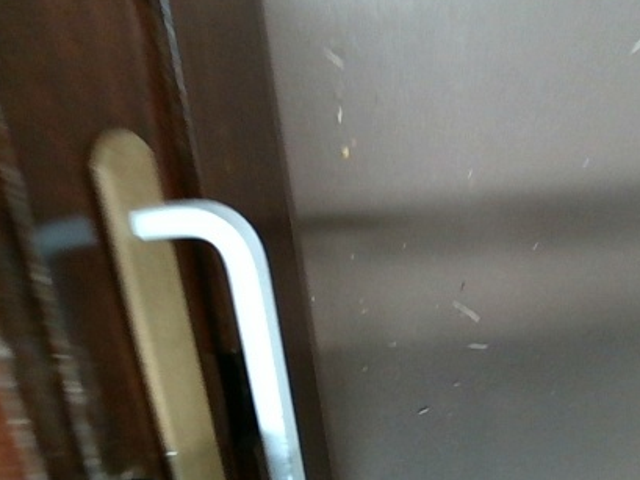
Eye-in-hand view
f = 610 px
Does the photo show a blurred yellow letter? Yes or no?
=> No
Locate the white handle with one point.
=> (268, 405)
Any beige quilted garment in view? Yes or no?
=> No
